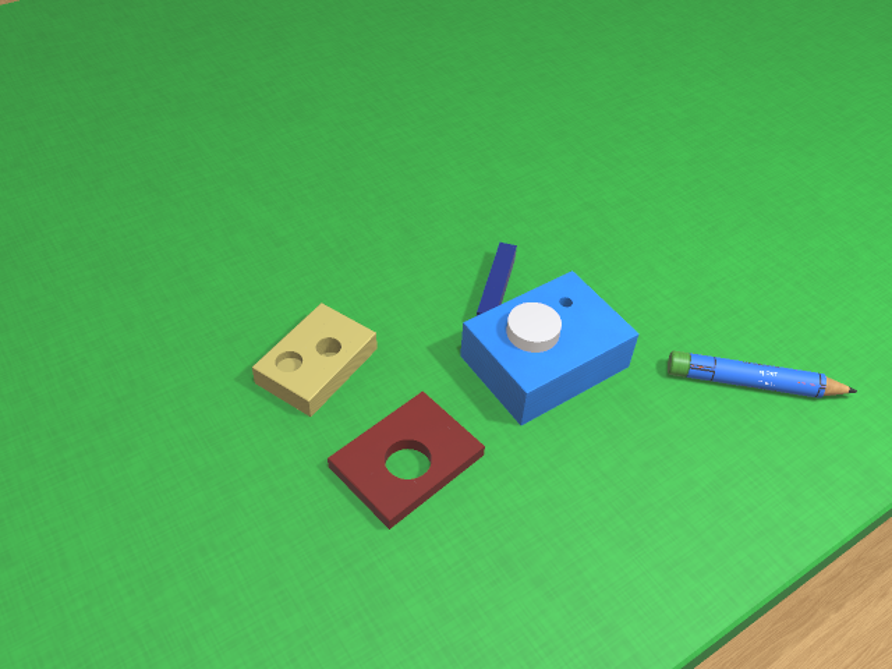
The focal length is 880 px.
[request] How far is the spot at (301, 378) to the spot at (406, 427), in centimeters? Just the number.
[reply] 6.6
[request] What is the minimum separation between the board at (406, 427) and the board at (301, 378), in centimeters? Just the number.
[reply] 3.3
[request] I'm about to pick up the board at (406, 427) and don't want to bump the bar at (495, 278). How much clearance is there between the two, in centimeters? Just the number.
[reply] 6.6
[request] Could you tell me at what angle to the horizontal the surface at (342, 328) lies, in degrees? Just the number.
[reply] 0
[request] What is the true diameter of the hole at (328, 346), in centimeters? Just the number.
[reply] 1.5
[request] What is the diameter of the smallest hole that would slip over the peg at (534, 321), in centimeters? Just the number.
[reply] 3.0
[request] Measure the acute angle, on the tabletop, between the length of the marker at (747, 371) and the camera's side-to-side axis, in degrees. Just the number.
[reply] 10
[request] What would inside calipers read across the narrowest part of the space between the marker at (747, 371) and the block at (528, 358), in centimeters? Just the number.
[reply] 2.3
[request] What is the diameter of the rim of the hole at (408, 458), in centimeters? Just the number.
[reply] 2.5
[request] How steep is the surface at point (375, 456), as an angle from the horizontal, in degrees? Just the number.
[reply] 0
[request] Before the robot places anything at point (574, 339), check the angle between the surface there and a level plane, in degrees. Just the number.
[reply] 0
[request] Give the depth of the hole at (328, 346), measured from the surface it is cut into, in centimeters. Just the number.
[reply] 1.4
